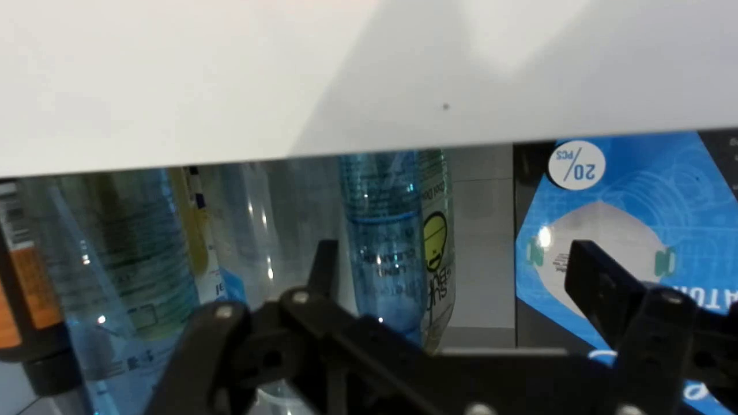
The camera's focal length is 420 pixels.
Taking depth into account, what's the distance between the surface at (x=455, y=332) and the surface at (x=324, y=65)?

Roughly 38.7 cm in a straight line.

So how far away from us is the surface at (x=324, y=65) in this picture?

Roughly 9.1 cm from the viewpoint.

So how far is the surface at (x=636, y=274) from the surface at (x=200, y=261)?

Best guess: 21.4 cm.

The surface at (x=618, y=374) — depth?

Looks like 7.8 cm.

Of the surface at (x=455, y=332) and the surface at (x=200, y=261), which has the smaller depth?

Looks like the surface at (x=200, y=261).

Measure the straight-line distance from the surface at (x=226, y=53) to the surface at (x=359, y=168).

8.4 cm or so.

